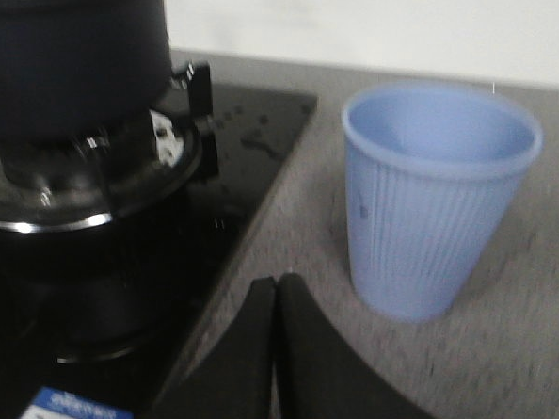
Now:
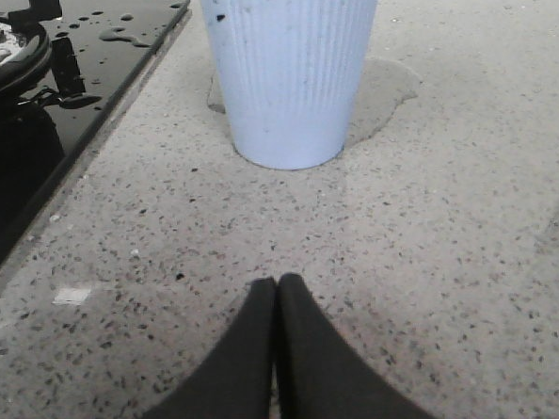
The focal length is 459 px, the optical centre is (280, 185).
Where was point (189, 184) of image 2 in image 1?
hidden
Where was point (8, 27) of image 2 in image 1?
[169, 124]
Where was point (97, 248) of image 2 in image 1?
hidden
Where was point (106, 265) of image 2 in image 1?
hidden
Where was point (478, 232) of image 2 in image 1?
out of view
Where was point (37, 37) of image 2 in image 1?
[191, 136]
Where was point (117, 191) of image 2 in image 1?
hidden
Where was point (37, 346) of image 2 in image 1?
out of view
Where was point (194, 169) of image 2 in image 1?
hidden
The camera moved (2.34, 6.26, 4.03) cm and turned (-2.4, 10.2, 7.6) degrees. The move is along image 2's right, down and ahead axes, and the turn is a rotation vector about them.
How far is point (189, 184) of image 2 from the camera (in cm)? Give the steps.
In image 1: hidden, so can't triangulate
Estimated depth ≈ 20.7 cm
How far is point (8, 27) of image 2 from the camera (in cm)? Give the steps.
In image 1: (169, 124)
Lens distortion: small
With the camera's turn undone = (169, 124) rotated by (2.4, -10.2, -7.6) degrees = (68, 122)
Shift in y = 122 − 27 = 95 px
Pixels from centre = 122 − 185 = -63 px
Depth = (focal length × move down − pixels from centre × move ahead) ÷ shift = (459 × 6.26 − (-63) × 4.03) ÷ 95 = (2873.34 − (-253.89)) ÷ 95 = 3127.23 ÷ 95 = 32.9 cm
